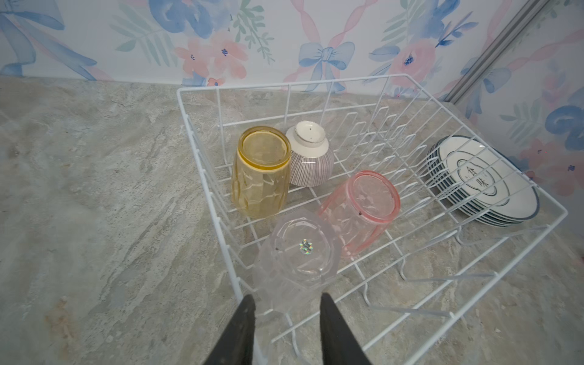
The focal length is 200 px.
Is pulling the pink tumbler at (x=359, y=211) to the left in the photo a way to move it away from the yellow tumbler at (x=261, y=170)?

no

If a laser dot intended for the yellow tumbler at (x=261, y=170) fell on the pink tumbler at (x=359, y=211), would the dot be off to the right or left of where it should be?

right

